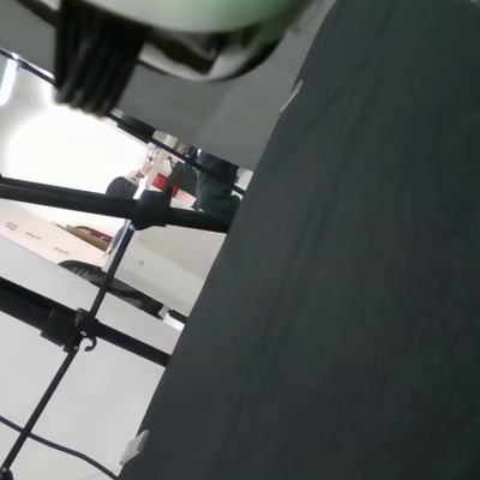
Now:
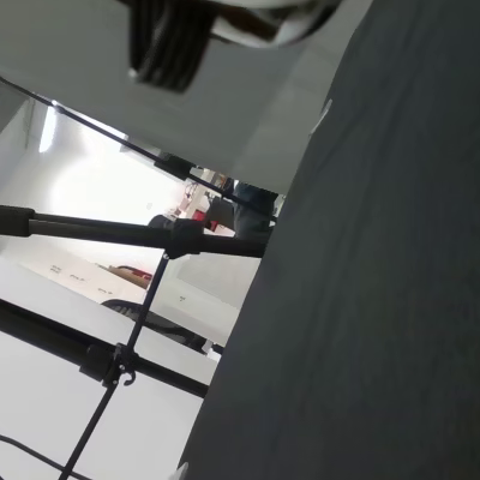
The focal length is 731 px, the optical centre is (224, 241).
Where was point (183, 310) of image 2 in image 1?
[140, 274]
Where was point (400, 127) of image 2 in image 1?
[369, 122]
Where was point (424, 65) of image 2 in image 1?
[395, 62]
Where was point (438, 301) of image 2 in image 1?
[398, 298]
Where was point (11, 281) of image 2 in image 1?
out of view
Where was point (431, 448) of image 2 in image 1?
[385, 434]
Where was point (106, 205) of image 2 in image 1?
[66, 164]
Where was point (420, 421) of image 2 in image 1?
[376, 409]
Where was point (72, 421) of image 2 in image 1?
[26, 381]
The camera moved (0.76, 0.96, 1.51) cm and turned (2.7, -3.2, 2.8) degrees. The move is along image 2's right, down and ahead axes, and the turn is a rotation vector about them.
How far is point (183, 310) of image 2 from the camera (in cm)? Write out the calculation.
Same point in image 1: (140, 274)
Lens distortion: small
Without the rotation = (140, 274) rotated by (-2.7, 3.2, -2.8) degrees = (183, 311)
Shift in y = 311 - 310 = 1 px, too small to triangulate
Depth ≈ 297.5 cm
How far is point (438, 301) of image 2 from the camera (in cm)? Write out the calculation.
Same point in image 1: (398, 298)
Lens distortion: small
Without the rotation = (398, 298) rotated by (-2.7, 3.2, -2.8) degrees = (446, 324)
Shift in y = 324 - 301 = 23 px
Pixels from centre = 324 - 241 = 83 px
Depth = (focal length × move down - pixels from centre × move ahead) / shift = (731 × 0.96 - 83 × 1.51) / 23 = (701.76 - 125.33) / 23 = 576.43 / 23 = 25.1 cm
